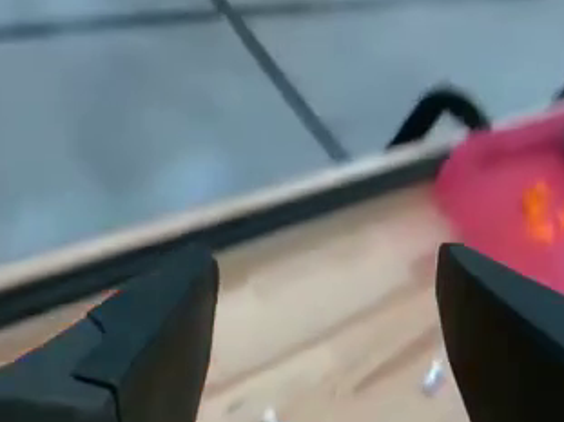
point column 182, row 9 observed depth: 2.14 m
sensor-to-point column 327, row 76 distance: 2.19 m
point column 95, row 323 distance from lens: 0.07 m
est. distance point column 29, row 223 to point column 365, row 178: 1.07 m
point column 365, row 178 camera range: 0.56 m
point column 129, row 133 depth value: 1.68 m
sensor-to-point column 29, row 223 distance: 1.39 m
